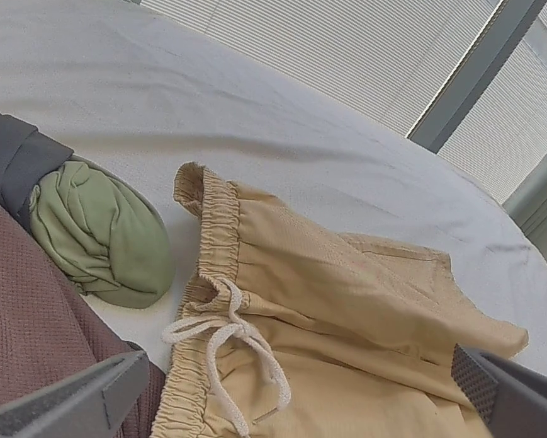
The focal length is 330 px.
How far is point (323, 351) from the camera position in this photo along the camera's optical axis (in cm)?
26.5

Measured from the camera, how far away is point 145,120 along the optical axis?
0.406m

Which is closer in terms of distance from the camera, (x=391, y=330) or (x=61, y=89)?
(x=391, y=330)

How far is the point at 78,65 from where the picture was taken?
1.394 ft

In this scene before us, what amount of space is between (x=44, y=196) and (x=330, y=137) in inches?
24.54

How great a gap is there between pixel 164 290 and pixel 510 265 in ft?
2.799

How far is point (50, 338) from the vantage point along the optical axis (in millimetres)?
162

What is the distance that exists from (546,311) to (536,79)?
1181 millimetres

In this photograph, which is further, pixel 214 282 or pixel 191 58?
pixel 191 58

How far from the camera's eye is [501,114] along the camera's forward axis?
127.6 cm

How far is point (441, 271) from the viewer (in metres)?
0.506

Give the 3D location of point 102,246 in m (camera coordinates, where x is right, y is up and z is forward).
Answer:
(-0.125, -0.022, 0.225)

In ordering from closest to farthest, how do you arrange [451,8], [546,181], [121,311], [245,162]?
[121,311] < [245,162] < [451,8] < [546,181]

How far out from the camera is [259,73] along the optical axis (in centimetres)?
87.7

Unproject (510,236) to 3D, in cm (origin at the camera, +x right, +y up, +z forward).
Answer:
(82.3, -7.3, 97.5)

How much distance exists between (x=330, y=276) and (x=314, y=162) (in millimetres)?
360

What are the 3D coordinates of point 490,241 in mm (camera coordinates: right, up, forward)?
(587, -71, 782)

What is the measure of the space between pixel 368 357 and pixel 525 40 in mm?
1540

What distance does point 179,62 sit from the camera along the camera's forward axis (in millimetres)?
631

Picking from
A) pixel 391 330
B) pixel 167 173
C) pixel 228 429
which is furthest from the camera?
pixel 167 173

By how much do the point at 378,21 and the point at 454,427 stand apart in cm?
128.1

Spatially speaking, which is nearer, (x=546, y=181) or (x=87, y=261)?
(x=87, y=261)

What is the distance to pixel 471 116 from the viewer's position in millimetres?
1268
